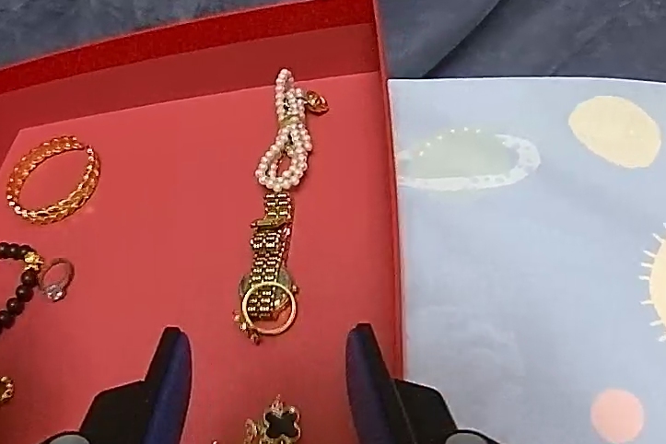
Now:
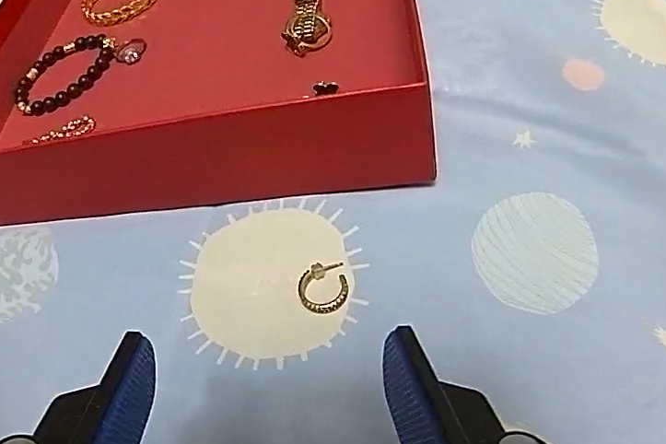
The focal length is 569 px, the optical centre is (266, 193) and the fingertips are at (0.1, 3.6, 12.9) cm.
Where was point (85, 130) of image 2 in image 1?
[2, 397]
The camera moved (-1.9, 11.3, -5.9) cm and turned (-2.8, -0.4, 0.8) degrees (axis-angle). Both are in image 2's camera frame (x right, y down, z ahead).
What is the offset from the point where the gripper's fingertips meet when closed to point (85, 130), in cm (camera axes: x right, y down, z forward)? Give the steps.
In image 1: (2, 397)
Lens distortion: too large to triangulate
Depth ≈ 28.5 cm
Right of the camera ≈ -9.5 cm
Down from the camera ≈ -3.3 cm
Offset = (right, down, depth) − fingertips = (-9.5, -3.3, 28.5) − (0.1, 3.6, 12.9) = (-9.6, -6.9, 15.6) cm
Would the fingertips close on that exact spot? no
